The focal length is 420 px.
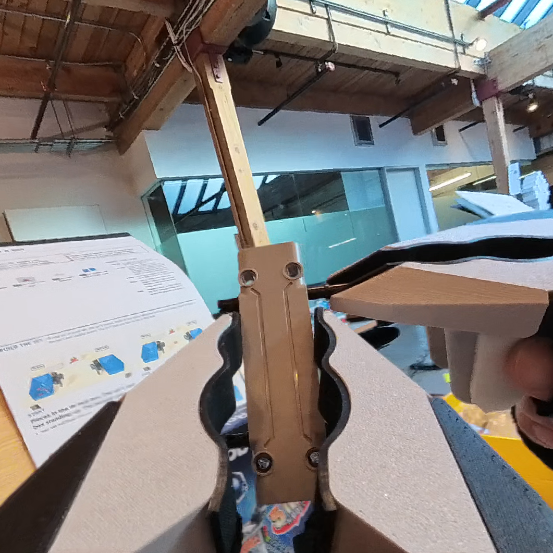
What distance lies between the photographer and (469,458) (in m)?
0.074

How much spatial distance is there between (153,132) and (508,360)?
4932 millimetres

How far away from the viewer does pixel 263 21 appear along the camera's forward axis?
348.0 centimetres

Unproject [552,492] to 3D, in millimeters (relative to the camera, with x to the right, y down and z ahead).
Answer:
(320, 251, 442)

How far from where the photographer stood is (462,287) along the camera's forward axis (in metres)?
0.129

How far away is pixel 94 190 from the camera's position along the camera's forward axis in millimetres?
4781

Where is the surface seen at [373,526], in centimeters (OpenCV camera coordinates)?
(1.6, 4.0, 6.0)

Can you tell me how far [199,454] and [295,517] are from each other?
415 millimetres

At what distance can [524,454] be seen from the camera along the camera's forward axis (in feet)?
1.494

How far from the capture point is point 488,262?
0.449ft

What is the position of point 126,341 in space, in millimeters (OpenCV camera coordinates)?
(-190, 88, 527)

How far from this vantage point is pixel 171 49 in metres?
3.784

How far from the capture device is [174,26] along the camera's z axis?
3.630 metres

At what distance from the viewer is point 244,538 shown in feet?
1.248
